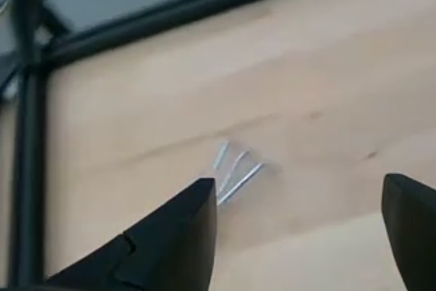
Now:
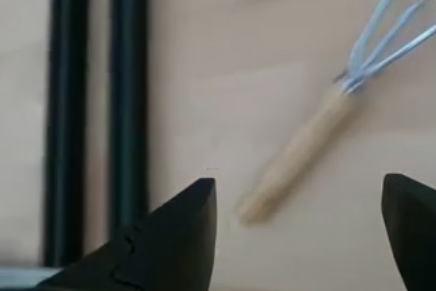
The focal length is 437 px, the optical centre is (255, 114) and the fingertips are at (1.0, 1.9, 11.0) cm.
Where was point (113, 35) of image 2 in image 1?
[14, 201]
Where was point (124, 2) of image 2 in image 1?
[25, 170]
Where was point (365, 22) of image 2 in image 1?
[210, 168]
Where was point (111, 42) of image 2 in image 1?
[12, 205]
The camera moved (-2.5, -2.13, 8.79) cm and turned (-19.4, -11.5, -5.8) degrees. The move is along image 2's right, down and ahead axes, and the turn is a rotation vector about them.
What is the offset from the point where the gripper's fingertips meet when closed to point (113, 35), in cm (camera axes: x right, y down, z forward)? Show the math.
In image 1: (14, 201)
Lens distortion: small
With the camera's turn undone = (14, 201) rotated by (19.4, 11.5, 5.8) degrees = (119, 32)
Parallax in x = 119 − 113 = 6 px, too small to triangulate
Depth ≈ 30.1 cm
Right of the camera = (x − centre x) × depth / focal length = (113 − 255) × 30.1 / 437 = -9.8 cm
Down from the camera = (y − centre y) × depth / focal length = (35 − 114) × 30.1 / 437 = -5.4 cm
From the fingertips = (right, down, depth) − fingertips = (-9.8, -5.4, 30.1) − (1.0, 1.9, 11.0) = (-10.8, -7.3, 19.1) cm
Between the fingers? no
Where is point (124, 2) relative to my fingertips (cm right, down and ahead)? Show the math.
In image 1: (25, 170)
Lens distortion: small
With the camera's turn undone = (25, 170) rotated by (19.4, 11.5, 5.8) degrees = (128, 3)
Parallax in x = 128 − 124 = 4 px, too small to triangulate
Depth ≈ 30.3 cm
Right of the camera = (x − centre x) × depth / focal length = (124 − 255) × 30.3 / 437 = -9.1 cm
Down from the camera = (y − centre y) × depth / focal length = (2 − 114) × 30.3 / 437 = -7.8 cm
From the fingertips = (right, down, depth) − fingertips = (-9.1, -7.8, 30.3) − (1.0, 1.9, 11.0) = (-10.1, -9.7, 19.3) cm
Between the fingers? no
